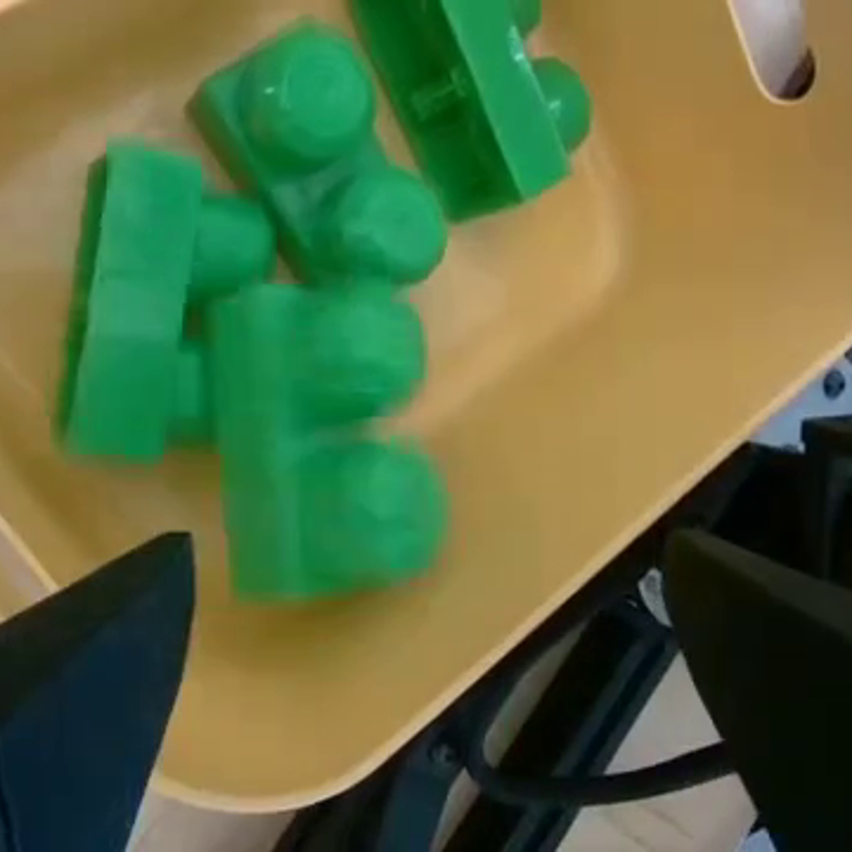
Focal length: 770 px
**Question:** How far does the yellow bin located at <706, 356> sit to either side of the jaws? Answer in a sentence.
**Answer:** Measured sideways from the fingers, the position of the yellow bin located at <706, 356> is 6.8 cm to the right.

**Question:** Tell me how far into the scene the yellow bin located at <706, 356> sits, measured from the camera. Answer in a sentence.
**Answer:** Relative to the camera, the yellow bin located at <706, 356> sits at a depth of 17.1 cm.

